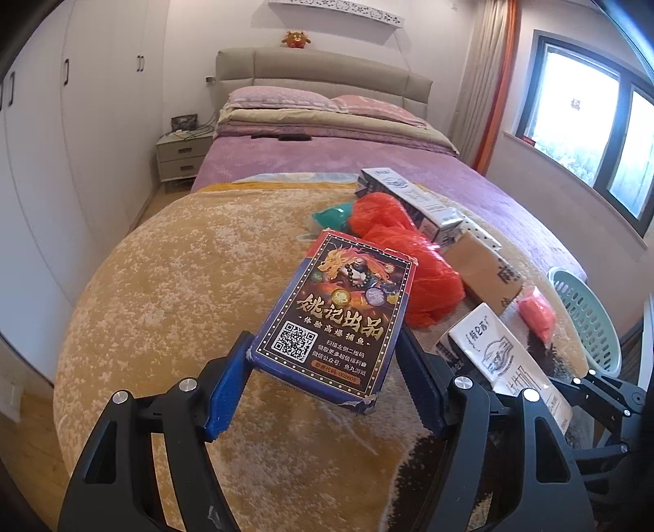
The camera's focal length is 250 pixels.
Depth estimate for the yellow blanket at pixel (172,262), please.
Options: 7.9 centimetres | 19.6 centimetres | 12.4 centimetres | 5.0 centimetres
19.6 centimetres

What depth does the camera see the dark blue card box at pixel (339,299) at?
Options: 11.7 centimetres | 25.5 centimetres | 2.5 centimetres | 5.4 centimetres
11.7 centimetres

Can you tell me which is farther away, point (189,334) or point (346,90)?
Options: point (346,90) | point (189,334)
point (346,90)

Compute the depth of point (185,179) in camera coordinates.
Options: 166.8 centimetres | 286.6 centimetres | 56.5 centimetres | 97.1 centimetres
166.8 centimetres

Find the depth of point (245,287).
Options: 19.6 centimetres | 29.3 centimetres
19.6 centimetres

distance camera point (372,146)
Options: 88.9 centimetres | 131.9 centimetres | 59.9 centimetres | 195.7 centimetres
131.9 centimetres

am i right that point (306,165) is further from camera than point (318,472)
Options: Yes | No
Yes

